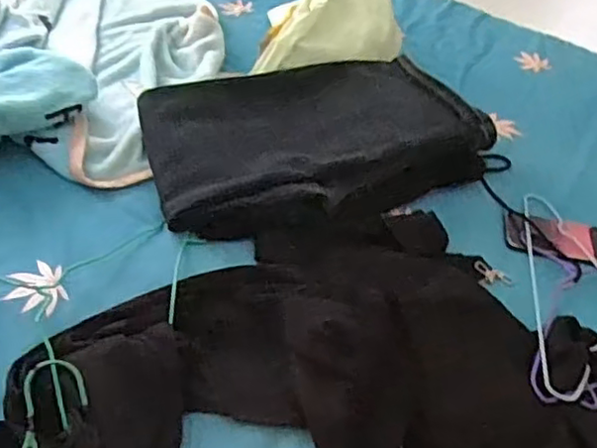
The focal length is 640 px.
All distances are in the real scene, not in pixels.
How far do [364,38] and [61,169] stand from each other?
541 mm

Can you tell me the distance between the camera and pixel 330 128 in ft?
3.126

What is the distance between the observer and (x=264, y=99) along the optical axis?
3.297 feet

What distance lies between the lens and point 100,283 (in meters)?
0.777

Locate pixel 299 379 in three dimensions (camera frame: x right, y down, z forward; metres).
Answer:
(0.001, 0.164, 0.680)

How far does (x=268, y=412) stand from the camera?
2.213 feet

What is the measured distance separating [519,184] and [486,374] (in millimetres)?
413

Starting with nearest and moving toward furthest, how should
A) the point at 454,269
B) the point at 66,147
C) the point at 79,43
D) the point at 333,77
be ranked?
the point at 454,269 → the point at 66,147 → the point at 333,77 → the point at 79,43

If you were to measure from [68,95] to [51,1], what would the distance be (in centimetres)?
40.1

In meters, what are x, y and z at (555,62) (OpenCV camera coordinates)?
(0.505, -0.316, 1.269)

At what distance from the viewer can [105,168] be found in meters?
0.893

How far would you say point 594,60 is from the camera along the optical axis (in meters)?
1.307

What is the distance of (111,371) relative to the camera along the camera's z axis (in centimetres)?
63.7

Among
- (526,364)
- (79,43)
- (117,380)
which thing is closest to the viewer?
(117,380)

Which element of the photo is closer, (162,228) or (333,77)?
(162,228)

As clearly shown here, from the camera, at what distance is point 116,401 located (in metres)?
0.627

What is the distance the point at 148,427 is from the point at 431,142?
538mm

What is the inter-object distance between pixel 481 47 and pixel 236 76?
0.529 m

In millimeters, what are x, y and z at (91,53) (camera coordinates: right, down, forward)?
(-366, -302, 1134)

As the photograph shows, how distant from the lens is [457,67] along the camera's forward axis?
1.245 meters

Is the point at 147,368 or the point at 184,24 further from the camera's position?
the point at 184,24

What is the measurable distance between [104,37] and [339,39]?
0.432m

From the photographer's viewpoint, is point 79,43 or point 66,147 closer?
point 66,147
